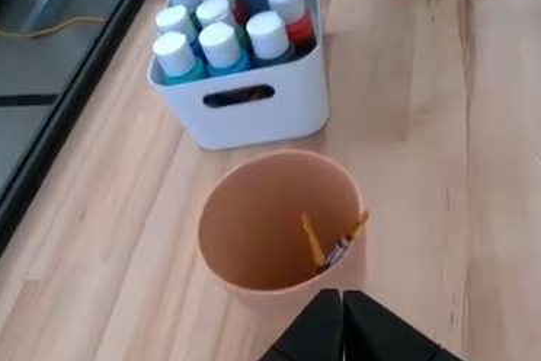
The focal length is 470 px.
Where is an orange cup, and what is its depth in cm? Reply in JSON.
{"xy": [279, 236], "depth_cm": 24.9}
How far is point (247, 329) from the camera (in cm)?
32.4
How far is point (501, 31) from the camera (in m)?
0.433
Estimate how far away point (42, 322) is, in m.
0.362
